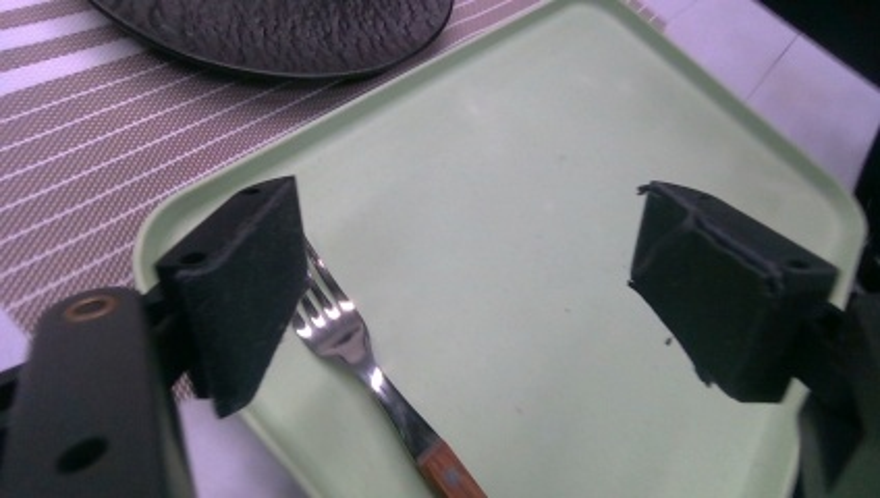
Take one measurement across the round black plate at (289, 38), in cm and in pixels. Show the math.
Actual span ≈ 15.0 cm
Edges: (142, 39), (434, 39)
Apparent span = 434 - 142 = 292 px
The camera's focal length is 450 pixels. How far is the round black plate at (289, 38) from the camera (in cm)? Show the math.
Depth = focal length * actual span / apparent span = 450 * 15.0 / 292 = 23.1 cm
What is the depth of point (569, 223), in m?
0.245
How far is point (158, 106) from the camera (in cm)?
20.7
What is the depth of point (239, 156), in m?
0.208
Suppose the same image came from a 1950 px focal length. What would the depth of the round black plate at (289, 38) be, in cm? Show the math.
Depth = focal length * actual span / apparent span = 1950 * 15.0 / 292 = 100.2 cm
